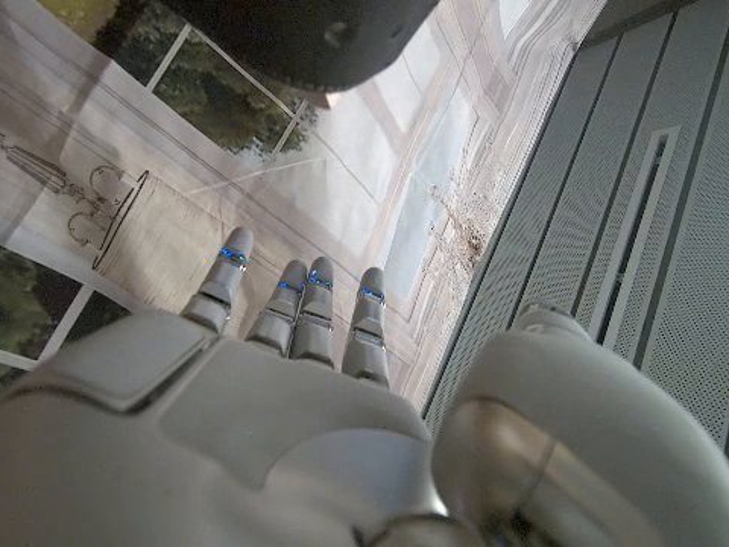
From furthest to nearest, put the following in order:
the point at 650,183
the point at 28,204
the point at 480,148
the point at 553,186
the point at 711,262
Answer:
the point at 553,186 → the point at 650,183 → the point at 711,262 → the point at 480,148 → the point at 28,204

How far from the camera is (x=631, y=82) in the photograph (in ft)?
5.497

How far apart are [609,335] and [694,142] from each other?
750 millimetres

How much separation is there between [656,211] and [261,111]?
144.8 cm

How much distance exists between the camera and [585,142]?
5.430 feet

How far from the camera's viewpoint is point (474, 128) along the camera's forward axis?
25.63 inches

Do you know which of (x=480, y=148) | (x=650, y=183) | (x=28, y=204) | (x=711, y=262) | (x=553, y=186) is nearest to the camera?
(x=28, y=204)

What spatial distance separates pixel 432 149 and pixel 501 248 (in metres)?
1.169

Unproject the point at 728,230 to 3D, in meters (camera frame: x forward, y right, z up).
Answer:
(1.130, 1.074, 0.116)

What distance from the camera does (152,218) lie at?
1.081 feet

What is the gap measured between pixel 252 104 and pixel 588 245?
1.388 m

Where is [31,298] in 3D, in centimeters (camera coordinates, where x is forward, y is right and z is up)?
(29.5, -32.3, -2.2)

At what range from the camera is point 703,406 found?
3.088 ft

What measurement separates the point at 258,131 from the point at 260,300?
0.179m

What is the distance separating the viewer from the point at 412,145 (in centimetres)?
53.1

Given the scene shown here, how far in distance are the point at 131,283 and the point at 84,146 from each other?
12.6 centimetres

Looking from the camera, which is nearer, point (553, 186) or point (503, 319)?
point (503, 319)

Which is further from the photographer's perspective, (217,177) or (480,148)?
(480,148)

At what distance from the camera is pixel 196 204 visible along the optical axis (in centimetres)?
35.3

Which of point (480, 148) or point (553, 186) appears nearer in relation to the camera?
point (480, 148)

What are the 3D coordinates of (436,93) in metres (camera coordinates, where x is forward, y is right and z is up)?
(0.563, 0.111, 0.264)

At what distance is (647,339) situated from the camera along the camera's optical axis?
109.3cm

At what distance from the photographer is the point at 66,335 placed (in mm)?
315
